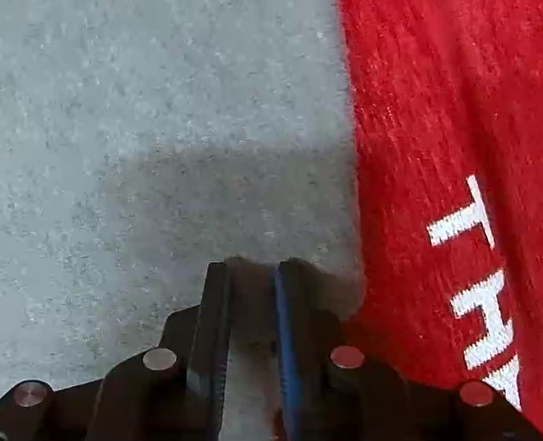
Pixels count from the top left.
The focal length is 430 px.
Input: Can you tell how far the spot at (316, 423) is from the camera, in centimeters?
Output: From the lens, the spot at (316, 423) is about 7.2 centimeters away.
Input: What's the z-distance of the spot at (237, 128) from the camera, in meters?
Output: From the viewpoint of this photo, the spot at (237, 128) is 0.138 meters away.
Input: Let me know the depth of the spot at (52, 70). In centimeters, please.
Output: Along the camera's viewing axis, the spot at (52, 70) is 14.0 centimeters out.
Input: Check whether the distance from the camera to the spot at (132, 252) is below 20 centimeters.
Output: yep
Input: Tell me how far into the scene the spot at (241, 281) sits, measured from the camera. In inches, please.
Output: From the viewpoint of this photo, the spot at (241, 281) is 5.3 inches away.
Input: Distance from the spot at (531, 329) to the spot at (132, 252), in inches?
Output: Measured in 3D, the distance from the spot at (132, 252) to the spot at (531, 329) is 5.9 inches.
